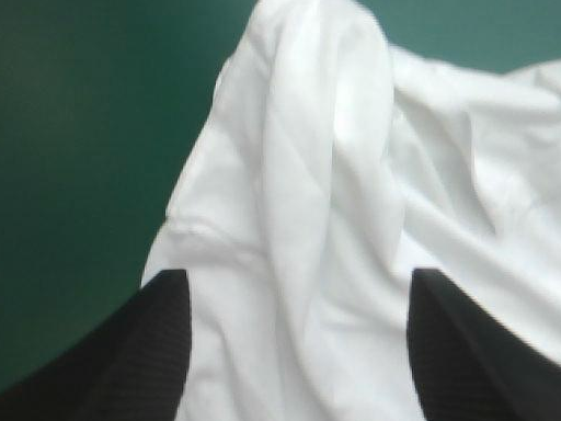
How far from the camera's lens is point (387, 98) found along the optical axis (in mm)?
299

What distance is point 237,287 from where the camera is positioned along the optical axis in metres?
0.316

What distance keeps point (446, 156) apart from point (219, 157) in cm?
13.1

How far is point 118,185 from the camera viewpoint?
329mm

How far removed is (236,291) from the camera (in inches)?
12.43

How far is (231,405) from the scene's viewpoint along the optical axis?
315 millimetres

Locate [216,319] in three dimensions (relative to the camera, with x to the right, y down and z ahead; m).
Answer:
(-0.036, 0.062, 0.317)

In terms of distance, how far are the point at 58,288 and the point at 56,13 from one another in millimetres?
169

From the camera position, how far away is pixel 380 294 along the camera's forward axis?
300 millimetres

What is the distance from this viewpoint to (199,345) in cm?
31.7

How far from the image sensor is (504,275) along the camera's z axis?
297mm

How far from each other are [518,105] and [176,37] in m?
0.207

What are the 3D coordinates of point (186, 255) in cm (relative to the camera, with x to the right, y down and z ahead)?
(-5.4, 2.6, 32.1)

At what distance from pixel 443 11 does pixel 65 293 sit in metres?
0.278

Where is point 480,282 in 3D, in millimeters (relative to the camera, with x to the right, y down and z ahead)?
(109, 39, 298)

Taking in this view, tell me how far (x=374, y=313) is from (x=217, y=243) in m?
0.097

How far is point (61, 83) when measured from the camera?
33.5 centimetres

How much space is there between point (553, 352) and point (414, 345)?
0.217m
